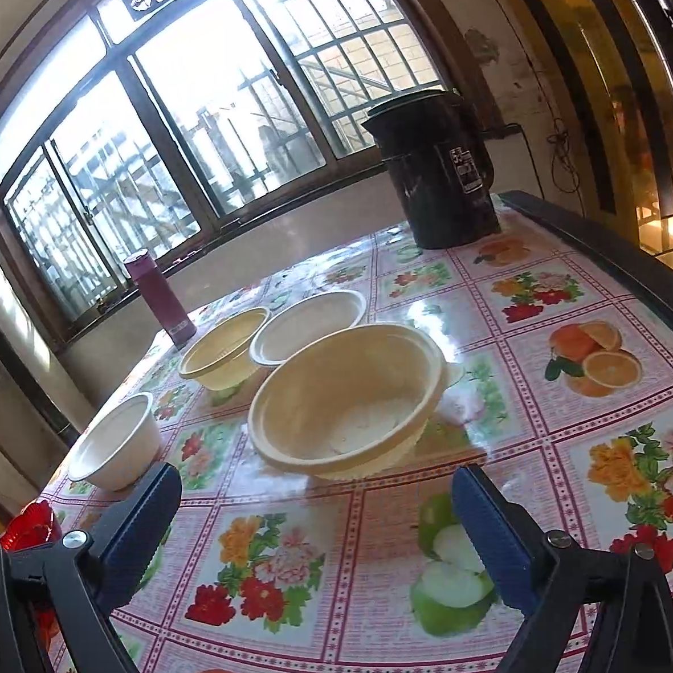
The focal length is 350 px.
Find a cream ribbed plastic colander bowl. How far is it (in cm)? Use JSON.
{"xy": [345, 399], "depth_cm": 30.2}
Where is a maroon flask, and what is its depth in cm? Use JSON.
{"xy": [161, 297], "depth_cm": 69.5}
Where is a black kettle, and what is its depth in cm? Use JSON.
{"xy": [439, 171], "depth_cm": 42.7}
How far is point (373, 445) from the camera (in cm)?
18.4
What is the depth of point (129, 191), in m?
1.444
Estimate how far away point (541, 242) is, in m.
0.372
